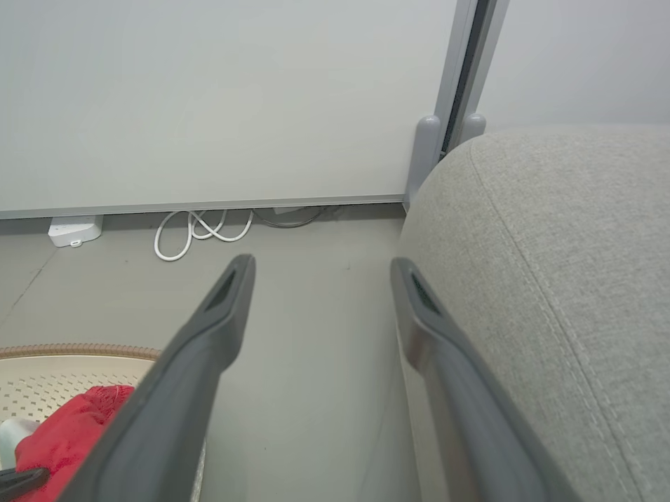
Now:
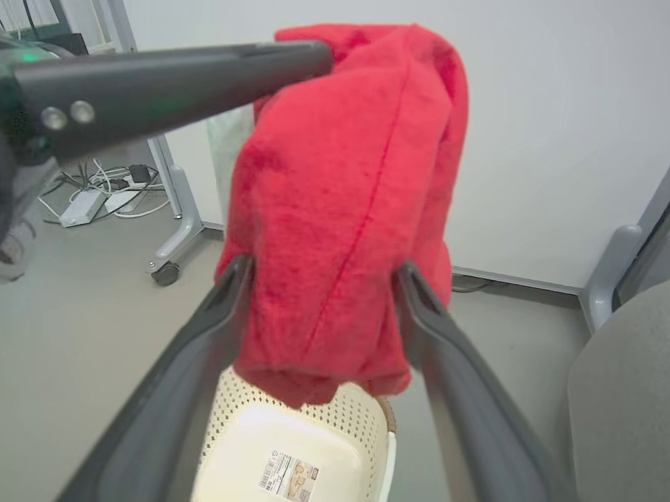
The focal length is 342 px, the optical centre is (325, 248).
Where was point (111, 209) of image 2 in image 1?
out of view
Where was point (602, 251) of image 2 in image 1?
[411, 150]
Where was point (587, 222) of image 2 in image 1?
[389, 121]
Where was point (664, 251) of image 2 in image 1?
[462, 138]
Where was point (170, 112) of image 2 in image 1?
moved
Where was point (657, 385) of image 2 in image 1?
[444, 255]
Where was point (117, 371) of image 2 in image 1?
out of view
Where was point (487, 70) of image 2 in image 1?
out of view
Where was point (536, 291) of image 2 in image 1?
[369, 209]
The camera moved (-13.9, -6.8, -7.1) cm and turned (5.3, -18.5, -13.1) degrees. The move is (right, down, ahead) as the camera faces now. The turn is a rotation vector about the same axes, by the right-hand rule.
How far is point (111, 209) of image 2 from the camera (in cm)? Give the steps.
In image 1: out of view, so can't triangulate
Depth by eye ~ 116.5 cm
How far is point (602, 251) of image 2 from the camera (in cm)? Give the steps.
In image 1: (411, 150)
Lens distortion: too large to triangulate
Depth by eye ~ 62.1 cm
